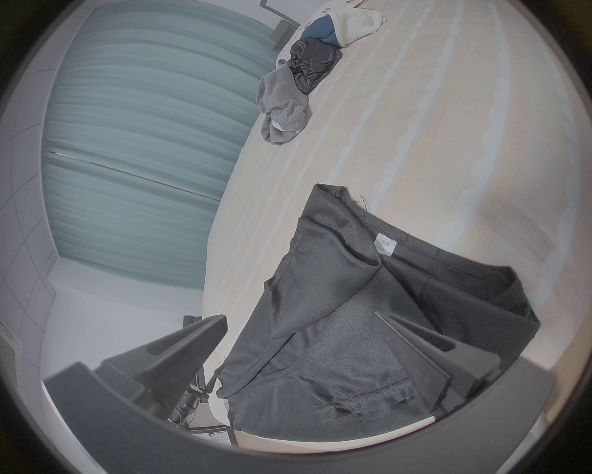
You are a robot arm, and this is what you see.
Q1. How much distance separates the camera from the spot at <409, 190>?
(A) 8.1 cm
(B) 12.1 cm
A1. B

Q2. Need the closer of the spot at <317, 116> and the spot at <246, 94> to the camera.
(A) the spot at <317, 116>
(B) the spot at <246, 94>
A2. A

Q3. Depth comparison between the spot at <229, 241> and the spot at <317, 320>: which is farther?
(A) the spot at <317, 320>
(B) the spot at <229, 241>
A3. B

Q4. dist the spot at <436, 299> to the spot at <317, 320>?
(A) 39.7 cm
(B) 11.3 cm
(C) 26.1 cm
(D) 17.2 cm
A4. B

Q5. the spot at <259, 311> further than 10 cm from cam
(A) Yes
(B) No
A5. A

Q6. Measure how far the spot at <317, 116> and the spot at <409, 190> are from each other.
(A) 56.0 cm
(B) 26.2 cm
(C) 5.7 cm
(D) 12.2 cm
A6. B

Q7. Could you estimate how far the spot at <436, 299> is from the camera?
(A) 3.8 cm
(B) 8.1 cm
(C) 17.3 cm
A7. B

